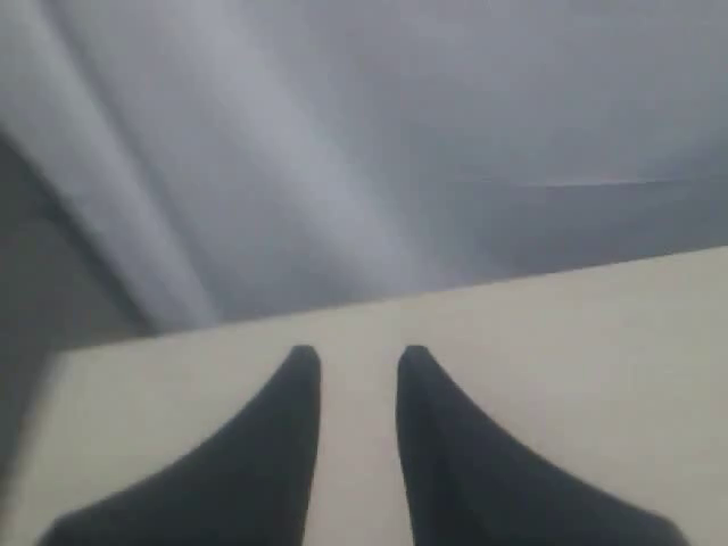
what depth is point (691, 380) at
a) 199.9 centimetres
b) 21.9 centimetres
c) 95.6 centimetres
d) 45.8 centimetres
d
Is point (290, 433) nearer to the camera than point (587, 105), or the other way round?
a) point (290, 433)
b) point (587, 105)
a
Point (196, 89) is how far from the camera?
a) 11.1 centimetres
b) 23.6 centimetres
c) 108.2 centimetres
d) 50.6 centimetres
d
